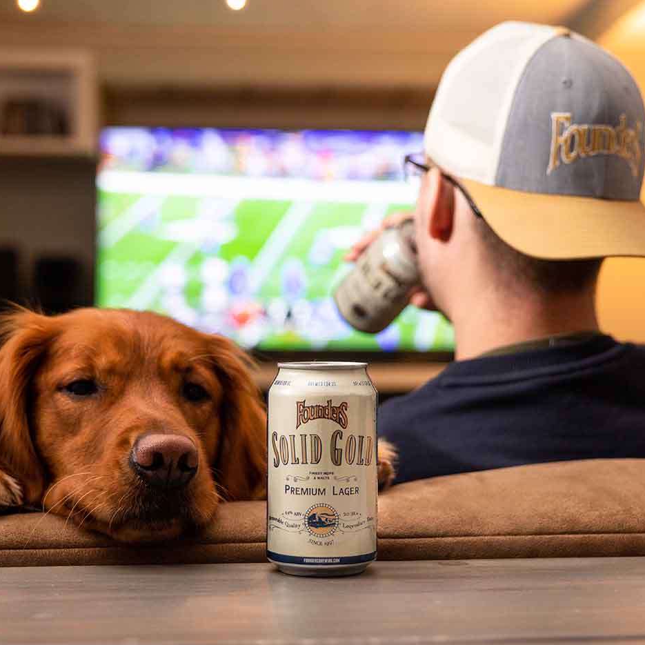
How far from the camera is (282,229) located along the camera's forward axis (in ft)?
17.9

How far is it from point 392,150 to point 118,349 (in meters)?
4.45

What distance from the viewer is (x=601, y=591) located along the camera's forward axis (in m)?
0.78

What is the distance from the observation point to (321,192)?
18.0 feet

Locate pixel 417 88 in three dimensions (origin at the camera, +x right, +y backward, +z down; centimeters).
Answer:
(58, -549, -143)

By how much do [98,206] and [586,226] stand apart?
4274 mm

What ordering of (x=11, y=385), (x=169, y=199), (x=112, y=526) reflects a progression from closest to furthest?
(x=112, y=526), (x=11, y=385), (x=169, y=199)

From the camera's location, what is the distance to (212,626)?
662 millimetres

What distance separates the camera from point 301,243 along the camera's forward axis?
5.45 meters

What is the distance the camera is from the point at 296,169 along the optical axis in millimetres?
5508

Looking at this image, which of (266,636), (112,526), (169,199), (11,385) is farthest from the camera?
(169,199)

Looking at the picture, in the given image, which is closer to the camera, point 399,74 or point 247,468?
point 247,468

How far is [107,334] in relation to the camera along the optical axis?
4.45 ft

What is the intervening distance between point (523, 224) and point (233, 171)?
421 cm

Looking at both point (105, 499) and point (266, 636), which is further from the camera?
point (105, 499)

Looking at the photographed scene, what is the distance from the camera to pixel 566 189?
55.7 inches

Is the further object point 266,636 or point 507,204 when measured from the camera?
point 507,204

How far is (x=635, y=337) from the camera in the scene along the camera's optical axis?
18.5ft

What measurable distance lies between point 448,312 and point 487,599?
3.28ft

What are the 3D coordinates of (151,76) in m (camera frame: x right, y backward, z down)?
(-1.02, -5.35, -1.47)

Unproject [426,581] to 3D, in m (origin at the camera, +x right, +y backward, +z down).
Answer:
(0.10, -0.83, 0.24)

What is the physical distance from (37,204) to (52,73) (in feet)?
2.73

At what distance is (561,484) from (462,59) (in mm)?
861
